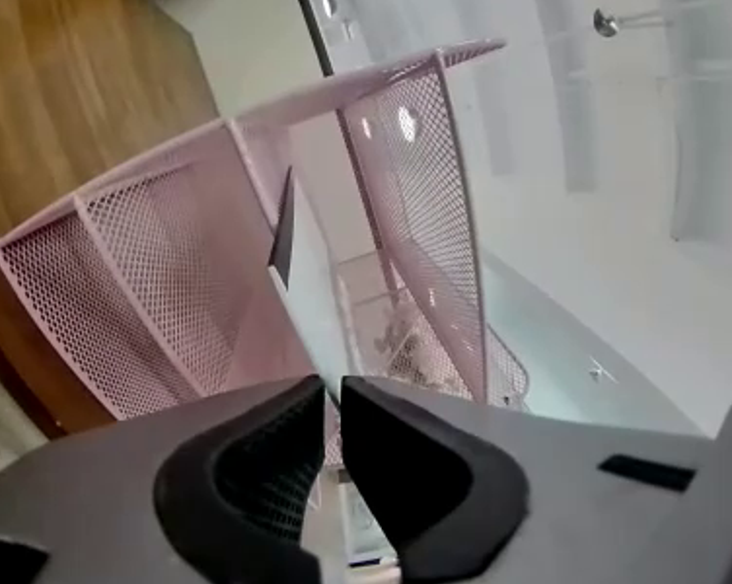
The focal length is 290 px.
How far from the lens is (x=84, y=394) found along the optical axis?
5.42 inches

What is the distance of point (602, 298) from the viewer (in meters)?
1.828

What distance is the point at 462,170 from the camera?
0.109 m

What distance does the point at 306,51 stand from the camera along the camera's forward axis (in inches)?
19.95

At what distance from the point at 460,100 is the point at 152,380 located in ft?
16.622

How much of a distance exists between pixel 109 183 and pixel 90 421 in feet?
0.503

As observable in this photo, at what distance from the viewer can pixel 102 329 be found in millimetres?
161

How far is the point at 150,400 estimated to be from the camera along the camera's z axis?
0.632 ft

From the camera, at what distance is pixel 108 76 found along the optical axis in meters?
0.182

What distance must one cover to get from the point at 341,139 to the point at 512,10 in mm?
3720

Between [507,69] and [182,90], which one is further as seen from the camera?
[507,69]

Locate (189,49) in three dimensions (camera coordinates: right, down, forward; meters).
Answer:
(-0.353, -0.477, 0.399)

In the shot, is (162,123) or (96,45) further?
(162,123)

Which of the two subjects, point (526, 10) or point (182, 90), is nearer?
point (182, 90)

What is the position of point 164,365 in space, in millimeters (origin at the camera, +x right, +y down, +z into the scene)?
(-168, 69, 219)

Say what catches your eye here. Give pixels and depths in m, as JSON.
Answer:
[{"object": "organizer", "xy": [133, 273], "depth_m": 0.113}]

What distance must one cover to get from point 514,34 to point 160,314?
13.848ft

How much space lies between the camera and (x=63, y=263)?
0.438ft
